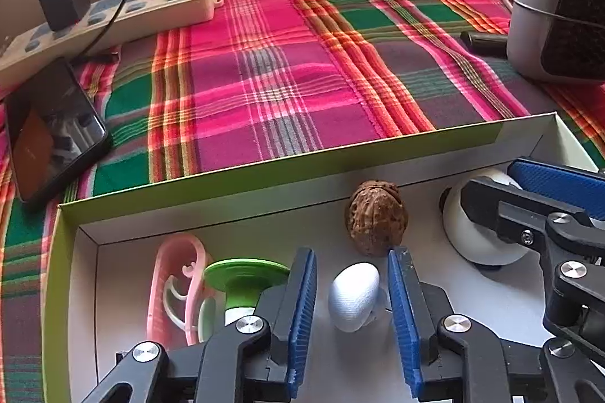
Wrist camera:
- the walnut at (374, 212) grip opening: 2.4 centimeters
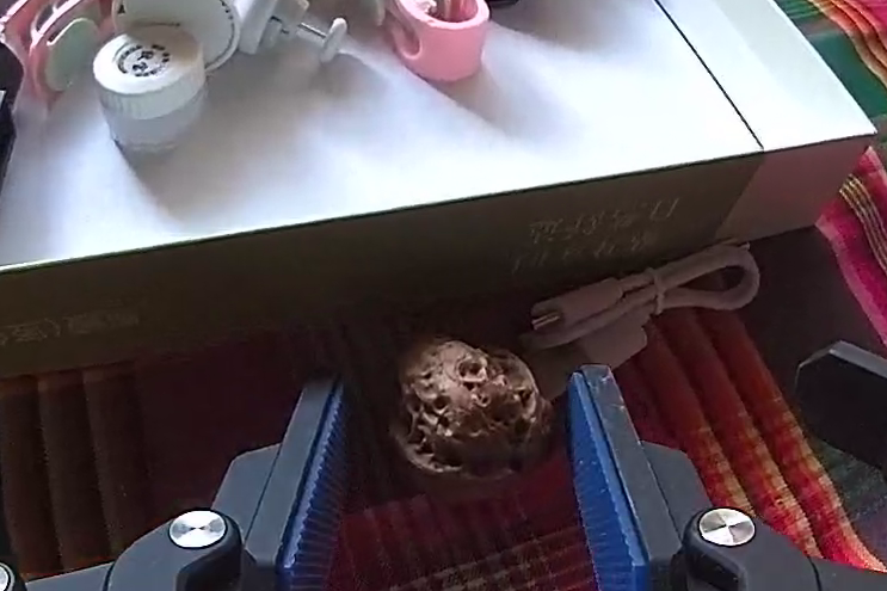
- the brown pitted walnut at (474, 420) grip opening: 2.5 centimeters
